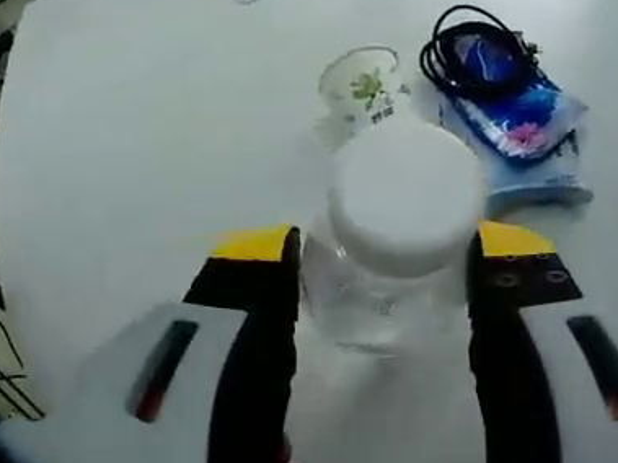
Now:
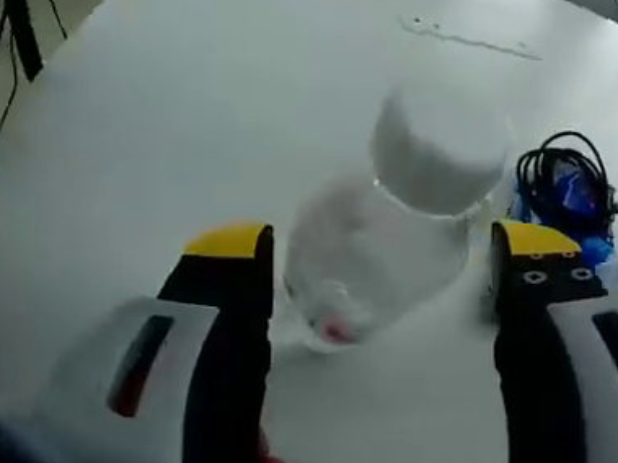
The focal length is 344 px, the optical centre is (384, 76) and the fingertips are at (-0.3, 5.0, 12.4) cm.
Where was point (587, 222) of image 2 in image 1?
[517, 80]
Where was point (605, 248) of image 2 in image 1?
[547, 94]
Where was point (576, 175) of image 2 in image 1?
[479, 42]
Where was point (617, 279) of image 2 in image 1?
[573, 115]
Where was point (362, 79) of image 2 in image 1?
[237, 72]
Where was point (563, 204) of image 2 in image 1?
[485, 79]
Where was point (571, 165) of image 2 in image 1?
[470, 35]
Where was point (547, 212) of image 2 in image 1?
[476, 93]
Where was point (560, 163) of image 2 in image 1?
[459, 39]
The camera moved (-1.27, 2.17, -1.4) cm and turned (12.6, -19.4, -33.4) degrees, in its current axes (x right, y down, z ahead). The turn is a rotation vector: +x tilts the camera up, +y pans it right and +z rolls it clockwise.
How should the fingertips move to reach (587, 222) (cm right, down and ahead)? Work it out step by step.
In image 1: (517, 80)
Lens distortion: too large to triangulate
Estimated depth ≈ 25.2 cm
Right of the camera ≈ 18.5 cm
Down from the camera ≈ 13.2 cm
From the fingertips = (right, down, depth) - fingertips = (18.5, 13.2, 25.2) - (-0.3, 5.0, 12.4) = (18.8, 8.2, 12.8) cm
Between the fingers? no
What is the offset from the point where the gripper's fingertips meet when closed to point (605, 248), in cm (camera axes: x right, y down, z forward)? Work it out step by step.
In image 1: (547, 94)
Lens distortion: too large to triangulate
Estimated depth ≈ 21.0 cm
Right of the camera ≈ 17.9 cm
Down from the camera ≈ 13.9 cm
From the fingertips = (right, down, depth) - fingertips = (17.9, 13.9, 21.0) - (-0.3, 5.0, 12.4) = (18.2, 8.9, 8.6) cm
Between the fingers? no
